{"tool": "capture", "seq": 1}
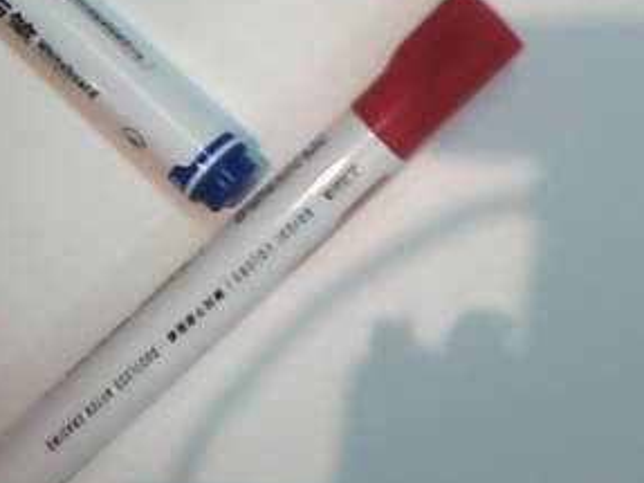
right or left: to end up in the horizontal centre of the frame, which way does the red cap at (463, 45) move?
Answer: left
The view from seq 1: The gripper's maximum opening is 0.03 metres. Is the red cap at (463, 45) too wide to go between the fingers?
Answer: No
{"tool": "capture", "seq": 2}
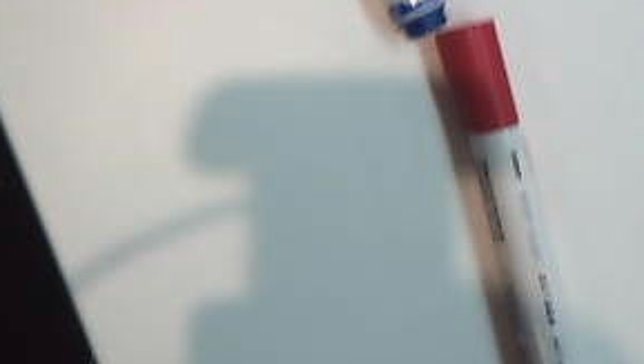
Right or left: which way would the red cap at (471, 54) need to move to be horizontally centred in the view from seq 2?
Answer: left
